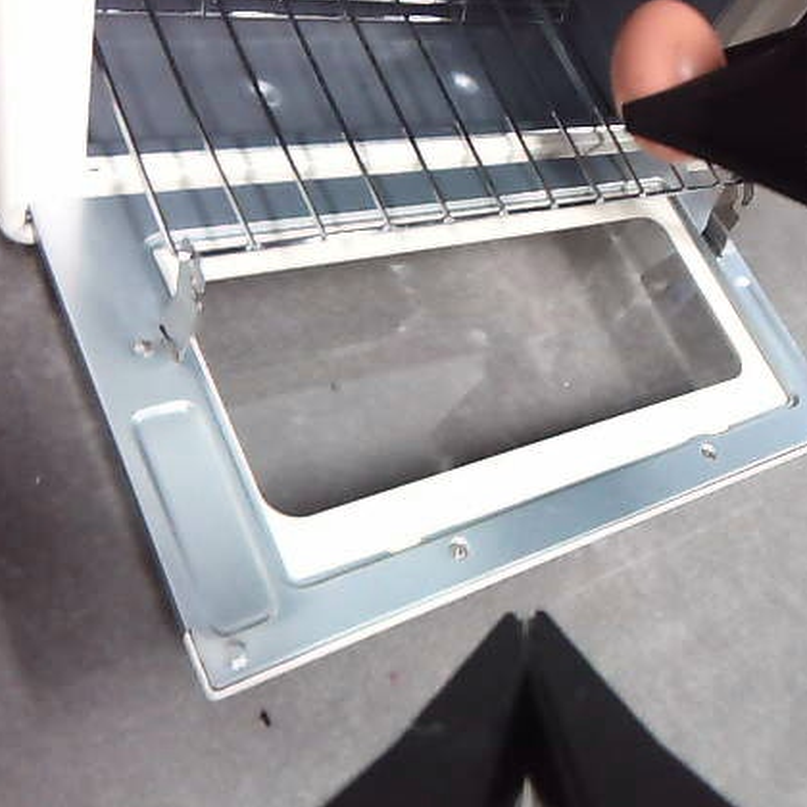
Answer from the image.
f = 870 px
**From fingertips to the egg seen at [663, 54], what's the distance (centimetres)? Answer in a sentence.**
From the end effector fingertips to the egg seen at [663, 54] it is 27.1 centimetres.

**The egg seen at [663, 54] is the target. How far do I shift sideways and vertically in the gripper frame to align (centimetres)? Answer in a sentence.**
The alignment correction needed for the egg seen at [663, 54] in the tool frame is 5.0 centimetres to the right and 8.6 centimetres up.

